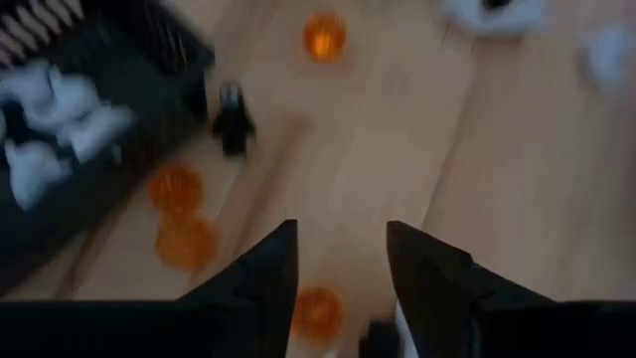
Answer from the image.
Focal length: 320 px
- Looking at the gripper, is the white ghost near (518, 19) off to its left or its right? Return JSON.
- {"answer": "right"}
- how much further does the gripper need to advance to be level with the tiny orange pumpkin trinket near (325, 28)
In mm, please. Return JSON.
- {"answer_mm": 96}
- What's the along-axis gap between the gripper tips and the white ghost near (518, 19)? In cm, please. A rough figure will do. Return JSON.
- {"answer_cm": 10}
